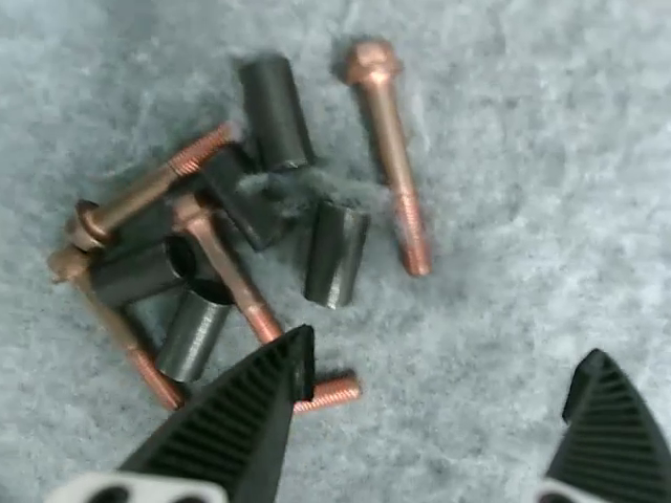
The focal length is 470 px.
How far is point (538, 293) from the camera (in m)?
0.156
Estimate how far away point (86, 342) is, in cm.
19.0
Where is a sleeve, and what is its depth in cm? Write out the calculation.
Pixel: (336, 252)
Edge pixels: (323, 305), (345, 205)
Apparent size = sqrt((345 - 323)^2 + (305 - 205)^2) = 102 px
Real size ≈ 3.4 cm
Distance = focal length * real size / apparent size = 470 * 3.4 / 102 = 15.7 cm
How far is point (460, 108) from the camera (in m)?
0.152
